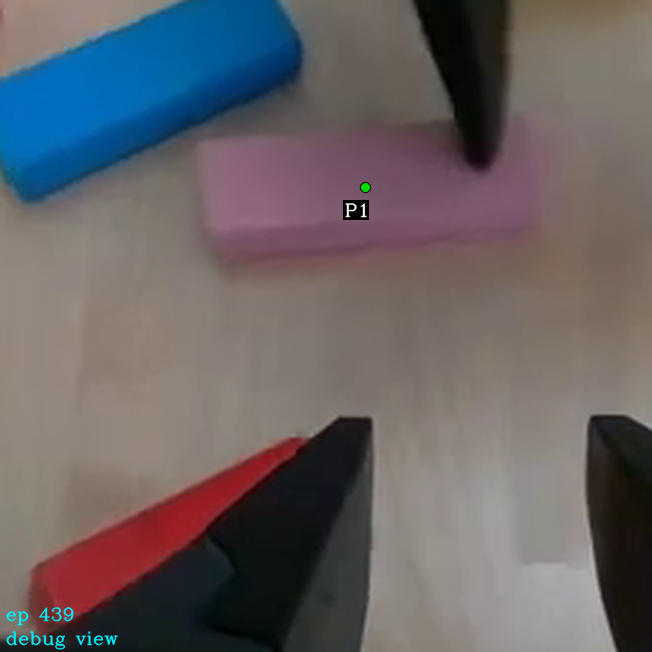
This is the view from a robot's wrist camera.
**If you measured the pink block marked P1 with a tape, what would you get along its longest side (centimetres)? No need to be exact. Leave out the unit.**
8

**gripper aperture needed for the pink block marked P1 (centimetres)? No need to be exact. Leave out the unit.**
3

